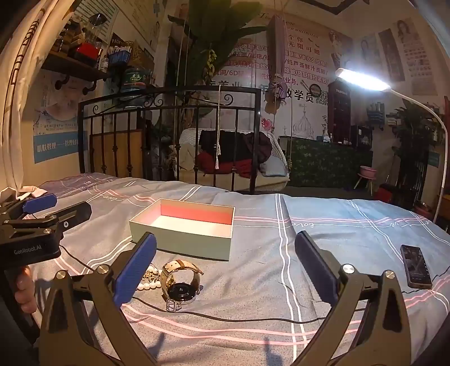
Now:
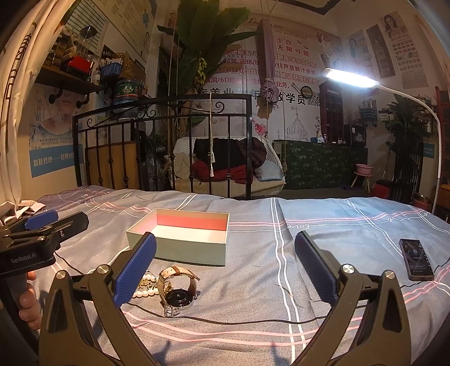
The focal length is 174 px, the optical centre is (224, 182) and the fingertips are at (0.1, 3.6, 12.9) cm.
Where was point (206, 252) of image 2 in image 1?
[210, 246]
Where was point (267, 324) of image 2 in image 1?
[270, 323]
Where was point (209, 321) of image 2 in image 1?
[212, 318]
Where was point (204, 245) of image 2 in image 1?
[209, 238]
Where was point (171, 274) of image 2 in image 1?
[176, 268]
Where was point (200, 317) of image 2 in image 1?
[203, 313]
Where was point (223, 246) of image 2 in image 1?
[227, 241]
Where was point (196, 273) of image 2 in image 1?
[200, 267]
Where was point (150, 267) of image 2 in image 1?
[153, 259]
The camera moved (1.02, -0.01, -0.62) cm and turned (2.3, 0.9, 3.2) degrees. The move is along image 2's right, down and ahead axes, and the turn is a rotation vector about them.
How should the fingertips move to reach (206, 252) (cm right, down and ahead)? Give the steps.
Same point in image 1: (210, 246)
Lens distortion: small
Without the rotation = (210, 246) rotated by (-2.3, -0.9, -3.2) degrees = (211, 255)
Shift in x = 211 - 206 = 5 px, too small to triangulate
Estimated depth ≈ 28.3 cm
Right of the camera ≈ -3.1 cm
Down from the camera ≈ 12.3 cm
From the fingertips = (right, down, depth) - fingertips = (-3.1, 12.3, 28.3) - (0.1, 3.6, 12.9) = (-3.2, 8.7, 15.4) cm
Between the fingers? no
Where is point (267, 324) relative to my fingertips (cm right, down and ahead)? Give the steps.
Same point in image 1: (270, 323)
Lens distortion: too large to triangulate
Estimated depth ≈ 14.4 cm
Right of the camera ≈ 4.9 cm
Down from the camera ≈ 16.3 cm
From the fingertips = (right, down, depth) - fingertips = (4.9, 16.3, 14.4) - (0.1, 3.6, 12.9) = (4.8, 12.7, 1.5) cm
Between the fingers? no
